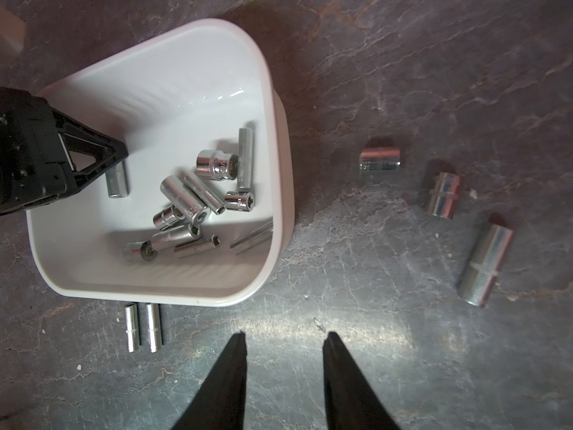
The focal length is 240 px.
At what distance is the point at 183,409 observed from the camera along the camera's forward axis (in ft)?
0.823

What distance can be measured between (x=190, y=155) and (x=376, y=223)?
6.82 inches

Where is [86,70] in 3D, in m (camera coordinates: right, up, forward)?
(-0.150, 0.101, 0.175)

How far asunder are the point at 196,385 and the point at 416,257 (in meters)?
0.236

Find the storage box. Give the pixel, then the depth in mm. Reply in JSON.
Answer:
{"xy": [172, 85], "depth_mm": 192}

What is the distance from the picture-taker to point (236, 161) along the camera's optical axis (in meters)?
0.200

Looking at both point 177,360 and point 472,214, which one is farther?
point 177,360

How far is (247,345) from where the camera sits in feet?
0.725

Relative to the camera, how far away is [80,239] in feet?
0.782

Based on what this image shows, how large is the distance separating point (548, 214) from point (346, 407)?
0.560ft

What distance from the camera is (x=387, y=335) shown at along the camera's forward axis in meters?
0.182

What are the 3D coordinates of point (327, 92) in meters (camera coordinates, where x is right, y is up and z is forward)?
(0.031, 0.088, 0.185)

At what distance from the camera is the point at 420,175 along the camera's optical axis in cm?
16.8

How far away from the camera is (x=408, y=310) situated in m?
0.176

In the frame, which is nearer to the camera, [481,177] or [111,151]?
[481,177]

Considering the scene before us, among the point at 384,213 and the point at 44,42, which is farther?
the point at 44,42

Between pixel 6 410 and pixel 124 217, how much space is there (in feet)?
1.306

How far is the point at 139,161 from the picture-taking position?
0.809ft
